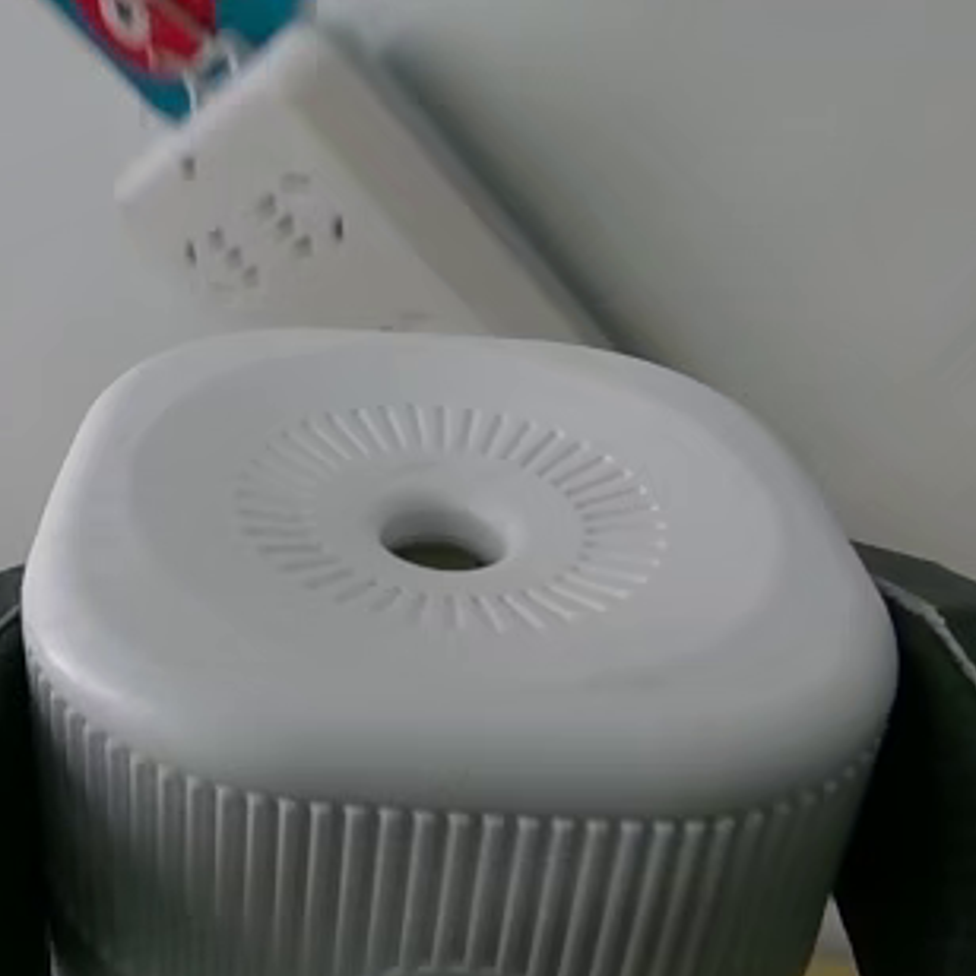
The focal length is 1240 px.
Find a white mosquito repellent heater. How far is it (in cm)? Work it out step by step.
Location: (461, 663)
Edge pixels: (41, 760), (864, 783)
Size in pixels = √((864 − 41)² + (783 − 760)²) = 823 px
Real size ≈ 4.9 cm
Depth = focal length × real size ÷ size in pixels = 1240 × 4.9 ÷ 823 = 7.4 cm
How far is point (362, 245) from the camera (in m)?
0.269
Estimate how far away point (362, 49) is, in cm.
26.6
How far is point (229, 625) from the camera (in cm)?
7.3
